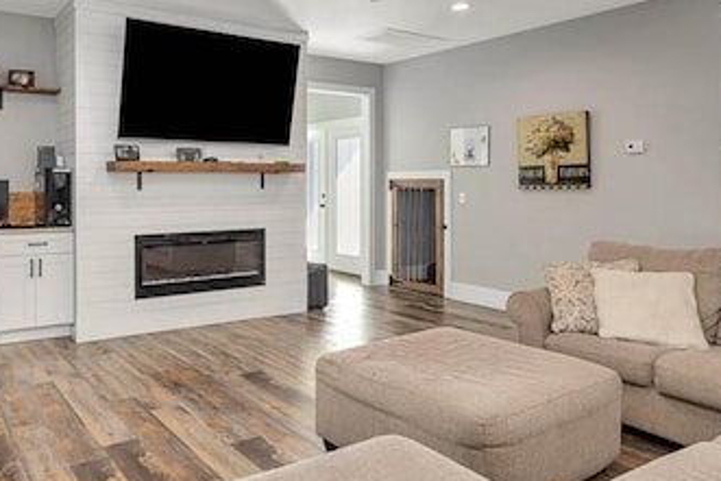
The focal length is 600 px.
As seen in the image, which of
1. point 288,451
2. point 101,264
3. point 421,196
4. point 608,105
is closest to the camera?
point 288,451

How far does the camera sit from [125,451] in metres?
2.69

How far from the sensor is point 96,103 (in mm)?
4382

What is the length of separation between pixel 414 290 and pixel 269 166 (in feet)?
8.58

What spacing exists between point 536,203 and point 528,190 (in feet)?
0.50

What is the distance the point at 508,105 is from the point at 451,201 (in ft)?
3.88

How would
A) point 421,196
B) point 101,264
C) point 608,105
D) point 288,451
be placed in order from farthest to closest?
point 421,196, point 608,105, point 101,264, point 288,451

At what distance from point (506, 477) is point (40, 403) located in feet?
8.03

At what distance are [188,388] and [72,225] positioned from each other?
179 cm

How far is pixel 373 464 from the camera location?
164 centimetres

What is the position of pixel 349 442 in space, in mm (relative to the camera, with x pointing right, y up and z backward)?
(-68, -851, -2645)

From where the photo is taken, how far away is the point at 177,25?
15.5ft

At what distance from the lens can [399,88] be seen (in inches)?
284

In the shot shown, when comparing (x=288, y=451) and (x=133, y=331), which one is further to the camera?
(x=133, y=331)

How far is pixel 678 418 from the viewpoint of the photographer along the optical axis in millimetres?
2994

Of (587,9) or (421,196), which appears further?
(421,196)

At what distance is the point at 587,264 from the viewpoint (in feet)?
12.1

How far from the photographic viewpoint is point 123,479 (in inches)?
95.9

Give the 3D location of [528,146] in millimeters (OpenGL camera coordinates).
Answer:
(1518, 898, -5954)

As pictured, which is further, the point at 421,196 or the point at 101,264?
the point at 421,196

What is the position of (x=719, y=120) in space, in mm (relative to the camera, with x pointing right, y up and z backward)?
(2511, 878, -4746)

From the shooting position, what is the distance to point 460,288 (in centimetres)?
672

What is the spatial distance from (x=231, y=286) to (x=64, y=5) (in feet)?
8.89
